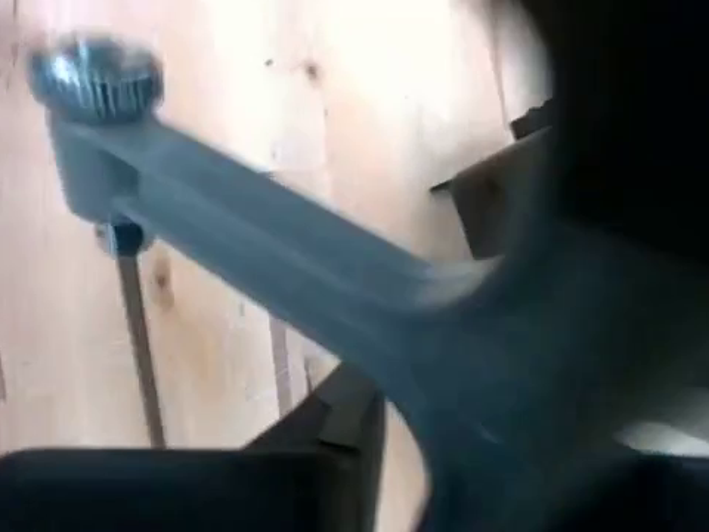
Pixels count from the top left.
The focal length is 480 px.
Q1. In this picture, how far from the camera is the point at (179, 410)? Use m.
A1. 0.232 m.

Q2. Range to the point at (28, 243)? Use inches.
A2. 8.4 in.

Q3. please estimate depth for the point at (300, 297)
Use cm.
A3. 7.0 cm.

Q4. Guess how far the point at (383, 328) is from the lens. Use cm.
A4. 6.5 cm.

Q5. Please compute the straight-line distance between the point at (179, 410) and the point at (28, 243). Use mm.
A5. 102 mm.

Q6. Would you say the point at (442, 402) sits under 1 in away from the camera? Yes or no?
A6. No.

